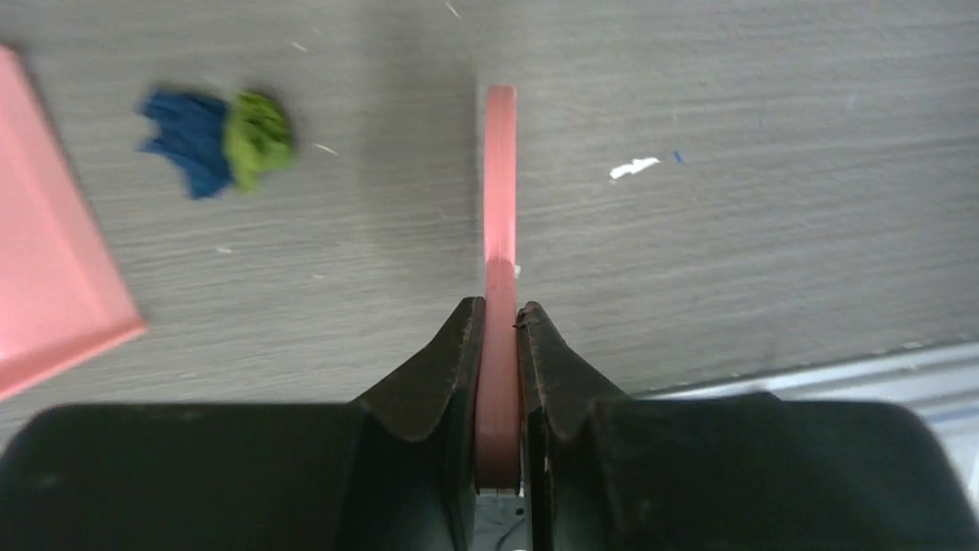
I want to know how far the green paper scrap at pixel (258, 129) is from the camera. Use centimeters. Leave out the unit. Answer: 27.1
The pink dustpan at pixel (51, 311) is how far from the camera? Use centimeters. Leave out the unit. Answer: 28.5
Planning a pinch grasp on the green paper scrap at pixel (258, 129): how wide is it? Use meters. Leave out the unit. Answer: 0.032
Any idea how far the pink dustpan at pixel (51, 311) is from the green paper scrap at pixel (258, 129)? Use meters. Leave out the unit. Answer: 0.145
